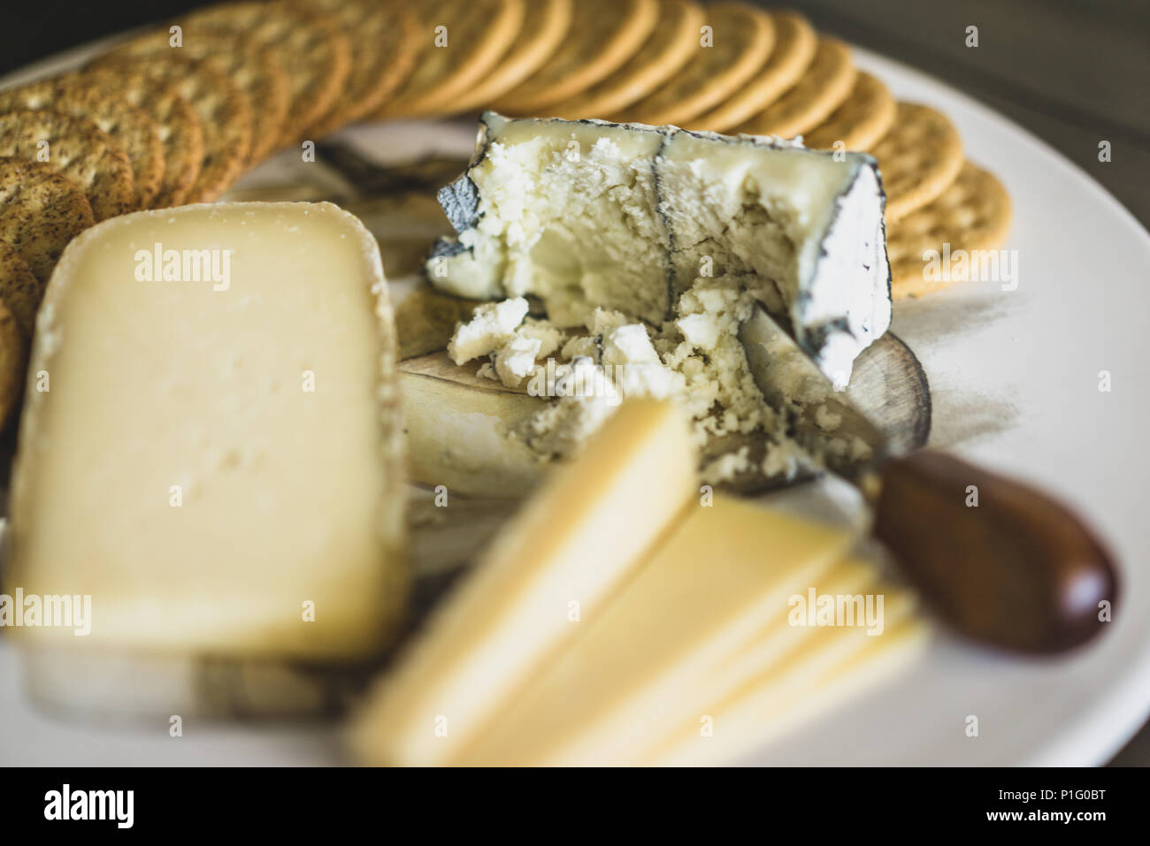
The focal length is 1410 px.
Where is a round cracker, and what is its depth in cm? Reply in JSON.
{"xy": [236, 68], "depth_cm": 36.1}
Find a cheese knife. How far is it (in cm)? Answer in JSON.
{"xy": [946, 516], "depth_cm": 23.9}
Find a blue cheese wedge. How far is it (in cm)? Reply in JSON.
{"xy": [670, 229], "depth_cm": 29.9}
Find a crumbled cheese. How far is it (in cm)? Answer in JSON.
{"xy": [486, 329], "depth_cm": 30.5}
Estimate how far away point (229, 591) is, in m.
0.23
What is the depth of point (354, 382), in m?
0.26
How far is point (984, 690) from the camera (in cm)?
23.8
